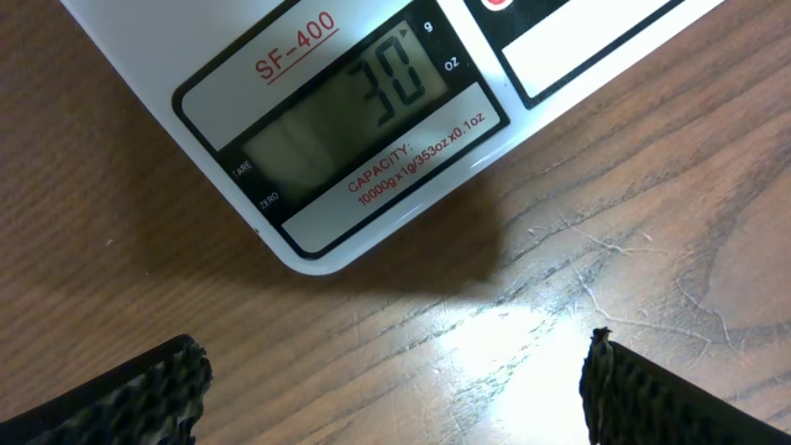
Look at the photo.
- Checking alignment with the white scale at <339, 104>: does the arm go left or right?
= left
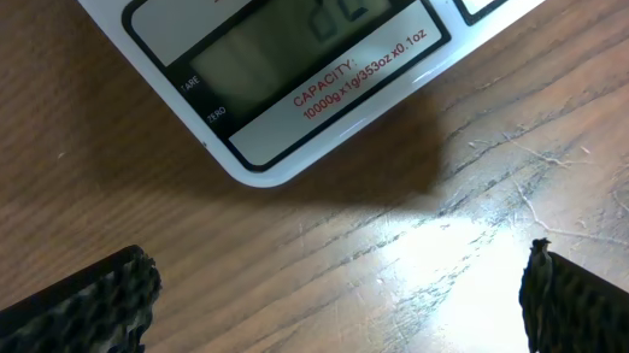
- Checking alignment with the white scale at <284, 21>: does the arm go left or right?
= left
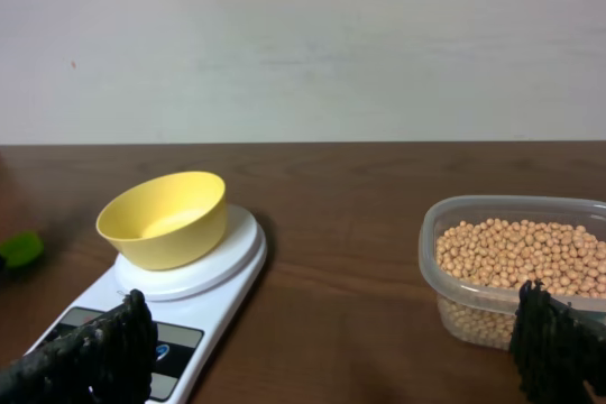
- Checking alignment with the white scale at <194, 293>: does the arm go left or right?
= left
